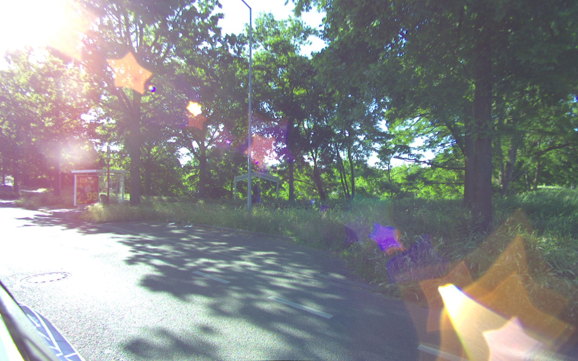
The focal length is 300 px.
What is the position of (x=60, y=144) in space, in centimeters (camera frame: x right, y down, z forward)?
(-1779, -266, 2379)

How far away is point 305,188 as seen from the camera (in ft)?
98.6

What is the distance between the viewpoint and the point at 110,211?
13.3m

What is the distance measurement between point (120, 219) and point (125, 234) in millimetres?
3102

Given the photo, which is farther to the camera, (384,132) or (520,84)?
(384,132)

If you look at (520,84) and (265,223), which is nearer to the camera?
(520,84)

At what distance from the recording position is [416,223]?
6.16 meters

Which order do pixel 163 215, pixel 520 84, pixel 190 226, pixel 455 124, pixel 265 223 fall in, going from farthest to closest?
pixel 455 124 → pixel 163 215 → pixel 190 226 → pixel 265 223 → pixel 520 84

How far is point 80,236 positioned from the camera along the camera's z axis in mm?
9614

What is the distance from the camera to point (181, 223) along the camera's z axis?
1176 cm

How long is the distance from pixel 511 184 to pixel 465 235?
25878 millimetres

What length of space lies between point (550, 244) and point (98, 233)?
38.7ft

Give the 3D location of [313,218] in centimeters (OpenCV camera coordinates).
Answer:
(88, 115, 911)

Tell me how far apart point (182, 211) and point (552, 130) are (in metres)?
28.4

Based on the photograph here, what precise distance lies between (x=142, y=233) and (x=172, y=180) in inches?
1004

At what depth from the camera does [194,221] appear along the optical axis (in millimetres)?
11424

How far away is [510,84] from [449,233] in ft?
8.59

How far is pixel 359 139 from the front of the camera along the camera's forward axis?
74.6 feet

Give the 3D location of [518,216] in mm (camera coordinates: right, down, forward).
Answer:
(5735, 877, 7353)

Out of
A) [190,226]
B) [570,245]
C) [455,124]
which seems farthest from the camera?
[455,124]

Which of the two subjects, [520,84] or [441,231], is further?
[441,231]

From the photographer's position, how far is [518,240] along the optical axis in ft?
16.9

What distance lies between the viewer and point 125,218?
12847mm
